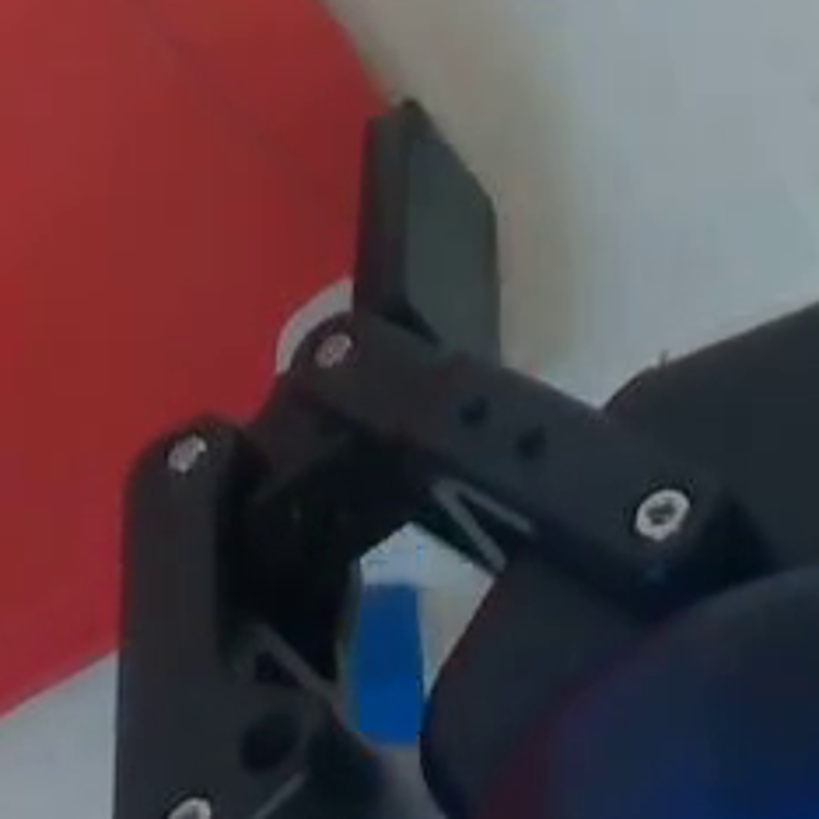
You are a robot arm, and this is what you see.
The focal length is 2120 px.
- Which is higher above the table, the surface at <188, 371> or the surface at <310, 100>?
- The surface at <310, 100>.
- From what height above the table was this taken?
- Approx. 327 millimetres.
